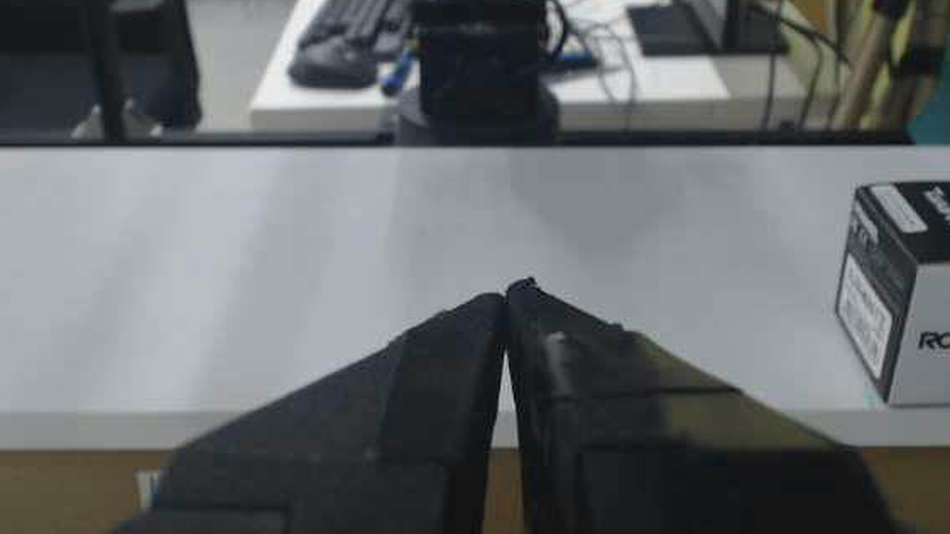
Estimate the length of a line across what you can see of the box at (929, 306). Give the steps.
Real size ≈ 7.9 cm
Opposite edges: (929, 181), (929, 406)
Apparent size = 406 − 181 = 225 px
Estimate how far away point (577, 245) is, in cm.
45.9
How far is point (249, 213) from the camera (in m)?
0.489
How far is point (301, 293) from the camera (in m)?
0.429
